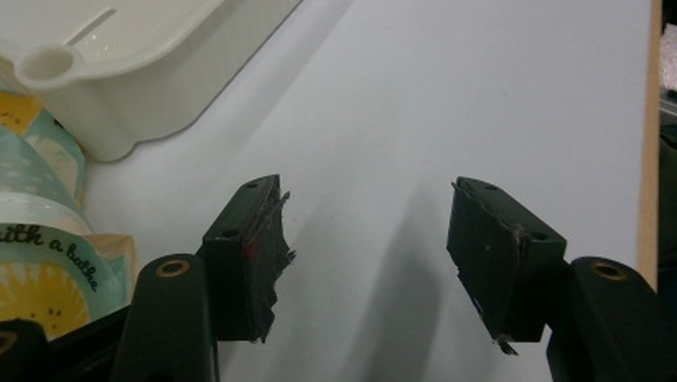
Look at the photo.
How far does pixel 470,147 lie from the point of view of this shot (metres)?
Answer: 0.142m
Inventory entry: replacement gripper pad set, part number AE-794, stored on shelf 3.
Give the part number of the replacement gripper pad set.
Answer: AE-794
Which is the far one, the point located at 109,69 or pixel 149,140?
Answer: pixel 149,140
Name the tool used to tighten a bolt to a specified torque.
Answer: A torque wrench
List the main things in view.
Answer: In view are a white plastic container, a light blue-green patterned item with yellow designs, a white tabletop and two black gripper fingers.
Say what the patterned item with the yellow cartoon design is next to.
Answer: It is next to the white plastic container.
is pixel 259,116 further away than 0.3m from cam
Answer yes or no.
Answer: no
Who is nearer to the camera, pixel 226,51 or pixel 294,58?
Answer: pixel 226,51
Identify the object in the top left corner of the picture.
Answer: It is a white plastic container with rounded corners.
